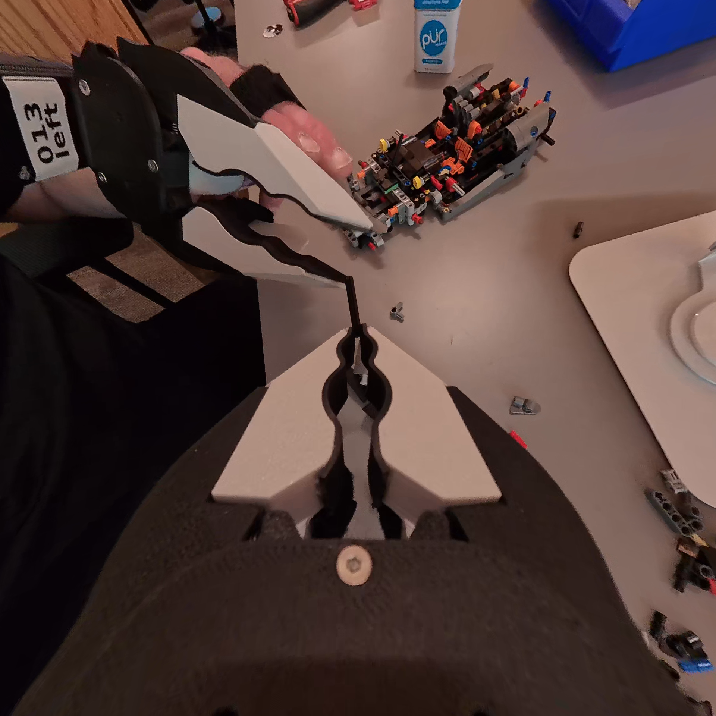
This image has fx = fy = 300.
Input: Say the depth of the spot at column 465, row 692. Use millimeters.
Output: 38 mm
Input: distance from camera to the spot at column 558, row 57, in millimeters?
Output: 361 mm
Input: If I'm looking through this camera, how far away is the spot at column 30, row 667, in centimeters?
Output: 17.6 cm
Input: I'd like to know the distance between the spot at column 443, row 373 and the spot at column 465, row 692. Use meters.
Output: 0.245 m
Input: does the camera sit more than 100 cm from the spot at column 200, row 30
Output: yes
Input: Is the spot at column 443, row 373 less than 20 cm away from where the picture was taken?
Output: no
